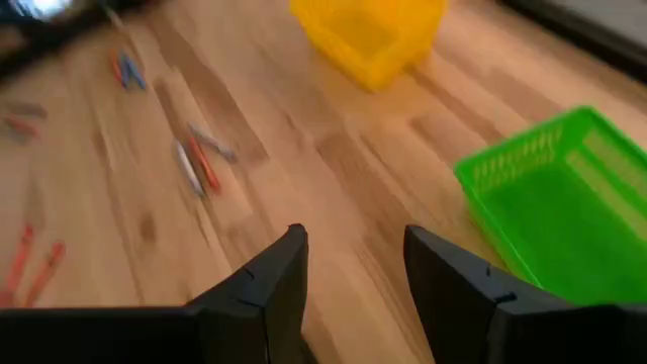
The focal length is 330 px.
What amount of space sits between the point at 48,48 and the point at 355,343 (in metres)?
0.704

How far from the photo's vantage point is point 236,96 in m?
0.417

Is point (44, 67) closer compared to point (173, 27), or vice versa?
point (173, 27)

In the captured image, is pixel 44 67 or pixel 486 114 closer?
pixel 486 114

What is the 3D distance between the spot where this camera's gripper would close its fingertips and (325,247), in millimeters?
193

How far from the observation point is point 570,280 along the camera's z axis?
0.238 metres

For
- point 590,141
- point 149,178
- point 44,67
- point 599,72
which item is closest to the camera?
point 590,141

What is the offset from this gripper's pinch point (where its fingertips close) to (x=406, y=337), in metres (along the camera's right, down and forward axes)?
(0.048, 0.100, 0.140)

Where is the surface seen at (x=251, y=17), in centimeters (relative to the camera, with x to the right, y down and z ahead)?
(-11.8, -24.6, 48.8)

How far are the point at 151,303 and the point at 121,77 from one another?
362 millimetres

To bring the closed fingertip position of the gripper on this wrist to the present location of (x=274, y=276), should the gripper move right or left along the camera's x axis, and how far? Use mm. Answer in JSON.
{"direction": "left", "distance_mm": 22}

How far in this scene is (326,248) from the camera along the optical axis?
297 mm

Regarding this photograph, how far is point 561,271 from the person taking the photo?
0.243 m

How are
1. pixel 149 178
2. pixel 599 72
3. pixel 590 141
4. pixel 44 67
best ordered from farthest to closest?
pixel 44 67
pixel 149 178
pixel 599 72
pixel 590 141

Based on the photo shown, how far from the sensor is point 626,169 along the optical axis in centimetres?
22.8

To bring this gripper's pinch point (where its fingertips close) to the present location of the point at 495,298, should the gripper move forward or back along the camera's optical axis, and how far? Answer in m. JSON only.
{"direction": "back", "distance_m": 0.049}

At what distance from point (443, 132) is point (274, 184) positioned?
178 millimetres

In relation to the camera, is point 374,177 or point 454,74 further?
point 454,74

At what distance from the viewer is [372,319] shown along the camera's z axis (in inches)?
10.25

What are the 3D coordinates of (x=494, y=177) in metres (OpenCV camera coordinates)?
(0.135, -0.003, 0.267)

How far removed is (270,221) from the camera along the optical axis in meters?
0.322

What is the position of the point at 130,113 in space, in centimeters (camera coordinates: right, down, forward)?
(-27.6, -9.4, 44.9)

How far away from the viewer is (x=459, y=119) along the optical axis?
1.068 feet

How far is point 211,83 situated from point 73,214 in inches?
9.16

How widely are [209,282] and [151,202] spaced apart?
0.423ft

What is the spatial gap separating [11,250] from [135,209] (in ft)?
0.539

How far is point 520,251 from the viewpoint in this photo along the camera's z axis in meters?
0.256
